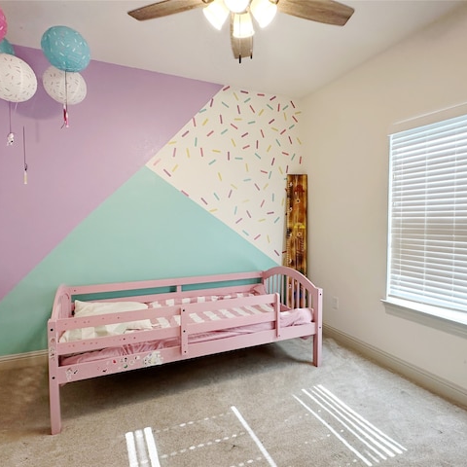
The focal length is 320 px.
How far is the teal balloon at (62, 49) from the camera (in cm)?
194.7
